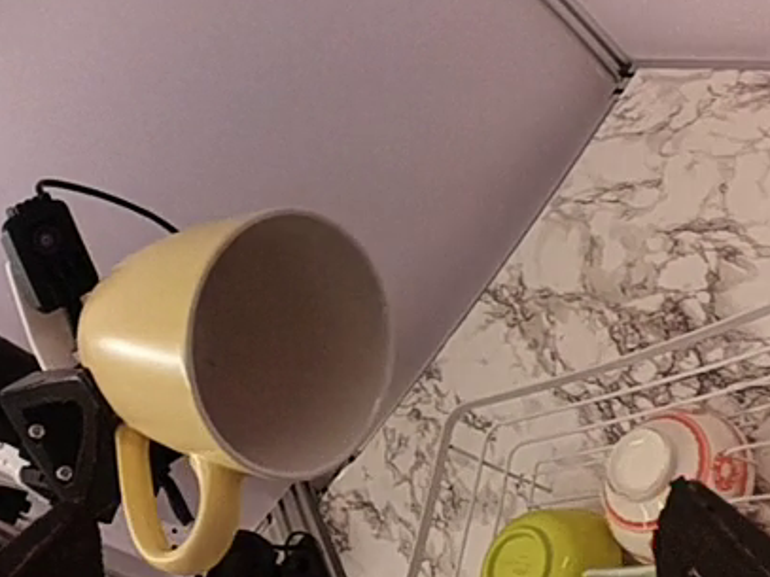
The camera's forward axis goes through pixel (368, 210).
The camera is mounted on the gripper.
Express the yellow mug's location in a fingertip-centered frame whose axes match the camera (x right, y up, z backward). Units: m. -> (-0.045, 0.008, -0.118)
